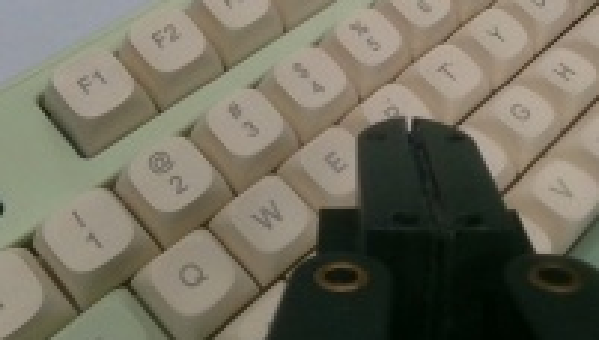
Quick one: the surface at x=511, y=278 or the surface at x=52, y=222, which is farther out from the camera?
The surface at x=52, y=222.
What depth would a depth sensor at the camera report for the surface at x=365, y=266? Measure in inches.
About 2.8 inches from the camera.
Give me the direct distance from the surface at x=174, y=260 to the surface at x=511, y=278. Measure in inches.
I'd say 2.9 inches.
Distance from the surface at x=245, y=76 to the surface at x=365, y=266? Measure in inches.
~3.5 inches
What's the depth to the surface at x=245, y=76? Measure in inches.
6.0 inches, roughly.
